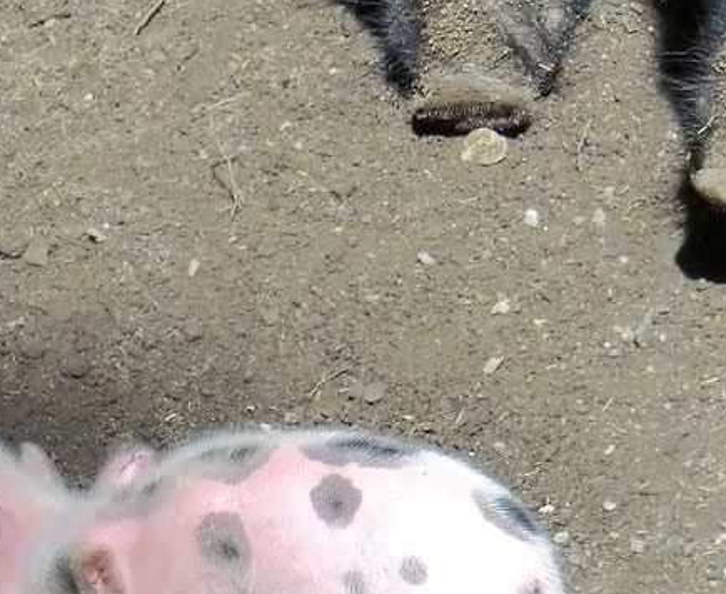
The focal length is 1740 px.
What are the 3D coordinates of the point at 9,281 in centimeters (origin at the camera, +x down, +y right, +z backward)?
(-4, -86, -420)

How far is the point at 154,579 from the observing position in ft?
11.7

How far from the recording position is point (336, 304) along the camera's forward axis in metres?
4.06

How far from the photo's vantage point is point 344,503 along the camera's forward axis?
3379 millimetres

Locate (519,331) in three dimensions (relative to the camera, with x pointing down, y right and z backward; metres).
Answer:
(0.08, 0.36, -3.98)

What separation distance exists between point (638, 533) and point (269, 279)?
1057 mm

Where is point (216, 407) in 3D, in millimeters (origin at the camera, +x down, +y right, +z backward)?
(255, -337, -3993)

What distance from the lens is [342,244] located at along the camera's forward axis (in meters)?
4.14

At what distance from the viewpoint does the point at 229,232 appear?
13.8ft

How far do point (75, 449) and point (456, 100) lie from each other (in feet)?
3.95

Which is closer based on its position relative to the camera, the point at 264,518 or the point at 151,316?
the point at 264,518

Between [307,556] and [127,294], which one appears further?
[127,294]

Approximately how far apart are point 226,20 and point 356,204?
0.68 meters

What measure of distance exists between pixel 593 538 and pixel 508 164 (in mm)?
983

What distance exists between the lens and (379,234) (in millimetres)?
4159

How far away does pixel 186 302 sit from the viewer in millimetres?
4115

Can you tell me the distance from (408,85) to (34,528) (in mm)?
1426

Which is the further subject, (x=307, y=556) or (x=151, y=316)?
(x=151, y=316)

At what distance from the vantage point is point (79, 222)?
4274 millimetres

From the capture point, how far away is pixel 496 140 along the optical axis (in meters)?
4.22

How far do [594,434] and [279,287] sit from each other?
82 cm
